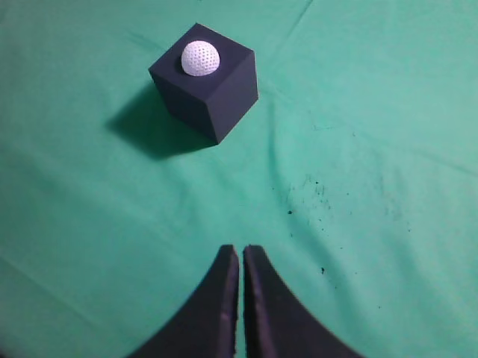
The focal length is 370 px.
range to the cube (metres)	0.364
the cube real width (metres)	0.112
